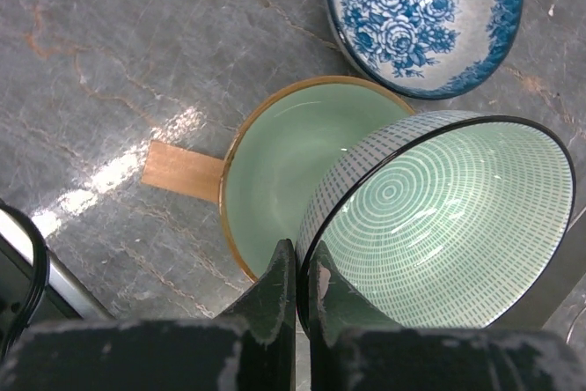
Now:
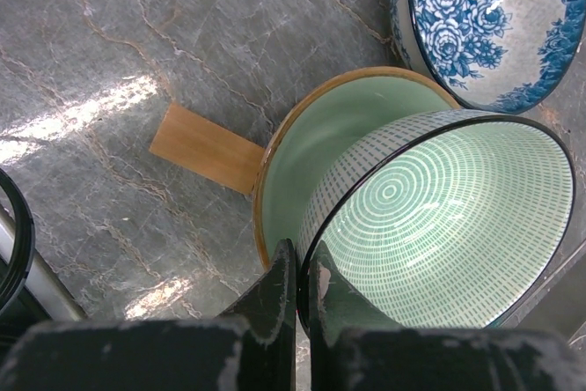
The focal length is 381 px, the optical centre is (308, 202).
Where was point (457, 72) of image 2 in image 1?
[414, 63]
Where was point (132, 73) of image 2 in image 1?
[124, 121]
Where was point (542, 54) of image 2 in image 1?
[489, 30]
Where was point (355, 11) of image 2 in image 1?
[307, 29]
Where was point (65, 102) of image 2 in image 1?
[76, 154]
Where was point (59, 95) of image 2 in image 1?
[71, 149]
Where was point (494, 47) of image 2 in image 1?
[447, 33]
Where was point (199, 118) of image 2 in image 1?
[176, 148]
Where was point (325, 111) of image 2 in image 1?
[272, 124]
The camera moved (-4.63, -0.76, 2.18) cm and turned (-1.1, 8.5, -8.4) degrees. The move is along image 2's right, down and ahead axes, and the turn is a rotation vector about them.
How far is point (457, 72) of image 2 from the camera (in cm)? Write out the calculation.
Match in image 1: (414, 63)
Lens distortion: small
With the camera's turn undone = (414, 63) rotated by (1.1, -8.5, 8.4) degrees = (375, 72)
Shift in x = 375 - 457 = -82 px
Pixels from centre = 375 - 308 = 67 px
Depth = (focal length · move right - pixels from centre · move ahead) / shift = (381 · (-4.63) - 67 · 2.18) / (-82) = (-1764.03 - 146.06) / (-82) = -1910.09 / (-82) = 23.3 cm
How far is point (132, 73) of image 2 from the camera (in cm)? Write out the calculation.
Match in image 1: (124, 121)
Lens distortion: small
With the camera's turn undone = (124, 121) rotated by (1.1, -8.5, 8.4) degrees = (64, 73)
Shift in x = 64 - 132 = -68 px
Pixels from centre = 64 - 308 = -244 px
Depth = (focal length · move right - pixels from centre · move ahead) / shift = (381 · (-4.63) - (-244) · 2.18) / (-68) = (-1764.03 - (-531.92)) / (-68) = -1232.11 / (-68) = 18.1 cm
